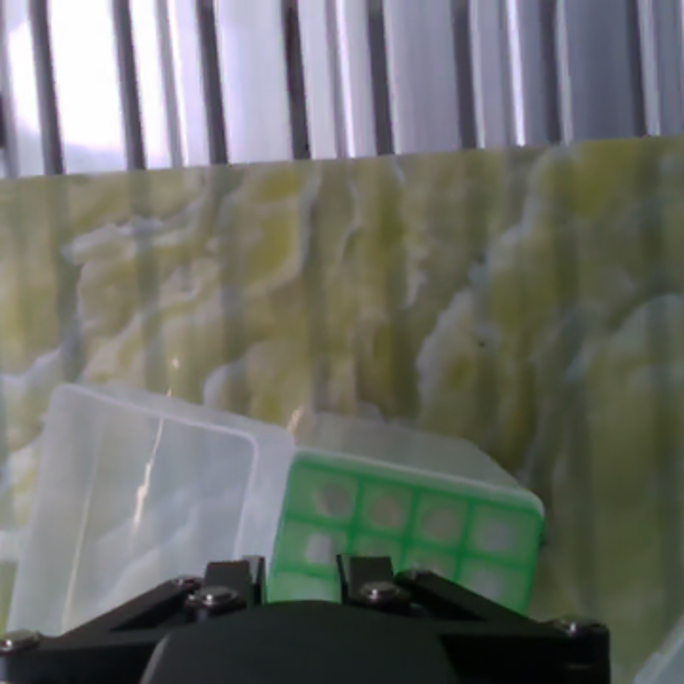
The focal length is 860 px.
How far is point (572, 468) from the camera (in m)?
0.405
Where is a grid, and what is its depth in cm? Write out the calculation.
Location: (335, 519)
Edge pixels: (284, 518), (533, 558)
Size in pixels = √((533 - 284)² + (558 - 518)²) = 252 px
Physical size ≈ 8.1 cm
Distance = focal length × physical size / size in pixels = 860 × 8.1 / 252 = 27.6 cm
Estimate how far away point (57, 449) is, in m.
0.416
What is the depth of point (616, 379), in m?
0.402
